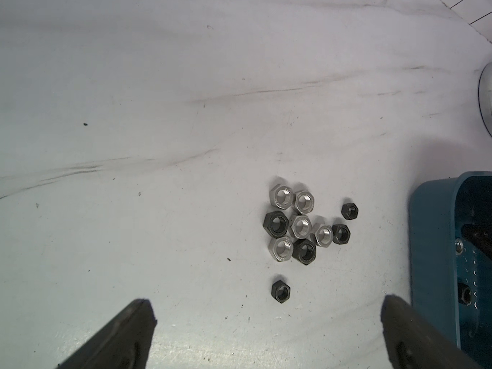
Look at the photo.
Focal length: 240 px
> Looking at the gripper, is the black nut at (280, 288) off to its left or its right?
The black nut at (280, 288) is positioned to the gripper's right.
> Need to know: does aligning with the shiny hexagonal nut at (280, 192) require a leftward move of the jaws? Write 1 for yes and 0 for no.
0
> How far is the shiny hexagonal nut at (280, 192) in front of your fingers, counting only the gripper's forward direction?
The remaining forward travel before the fingers are even with the shiny hexagonal nut at (280, 192) is 165 mm.
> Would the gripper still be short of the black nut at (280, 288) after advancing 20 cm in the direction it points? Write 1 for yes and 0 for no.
0
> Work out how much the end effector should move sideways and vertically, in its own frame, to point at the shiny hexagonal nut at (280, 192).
To line the gripper up with the shiny hexagonal nut at (280, 192) in its own frame, it should move 26 mm right and 55 mm down.
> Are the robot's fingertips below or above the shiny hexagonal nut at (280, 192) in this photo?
The robot's fingertips appear below the shiny hexagonal nut at (280, 192) in the photo.
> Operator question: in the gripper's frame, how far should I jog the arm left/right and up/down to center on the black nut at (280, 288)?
The in-plane displacement from the gripper axis to the black nut at (280, 288) amounts to 25 mm right and 131 mm down.
